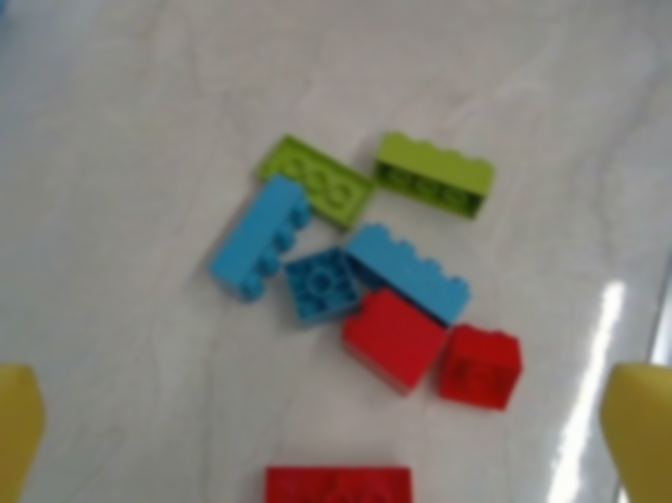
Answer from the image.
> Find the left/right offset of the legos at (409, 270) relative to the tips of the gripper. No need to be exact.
It's 5 centimeters to the right.
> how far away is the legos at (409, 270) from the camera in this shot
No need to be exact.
The legos at (409, 270) sits about 28 centimeters away.
